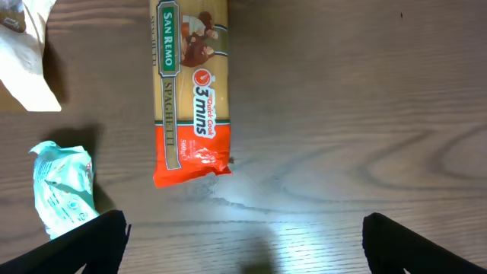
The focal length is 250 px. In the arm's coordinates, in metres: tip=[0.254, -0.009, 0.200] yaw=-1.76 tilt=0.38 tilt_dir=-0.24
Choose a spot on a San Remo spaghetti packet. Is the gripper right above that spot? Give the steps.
San Remo spaghetti packet: pixel (188, 21)
Going straight down, the gripper lands at: (240, 151)
Error right in the picture ≈ -0.057 m
Error up in the picture ≈ 0.143 m
Picture right, in the arm's axes = (cos(yaw), sin(yaw)) = (cos(-1.76), sin(-1.76)) = (-0.188, -0.982)
Picture up, in the arm's axes = (-sin(yaw), cos(yaw)) = (0.982, -0.188)
Move = error right * picture right + error up * picture up = -0.057 * (-0.188, -0.982) + 0.143 * (0.982, -0.188) = (0.151, 0.029) m
New position = tip + move = (0.254, -0.009) + (0.151, 0.029) = (0.405, 0.020) m
Length of the move = sqrt(0.151^2 + 0.029^2) = 0.154 m
Lined up (within 0.02 m)? 0.154 >= 0.02, so no
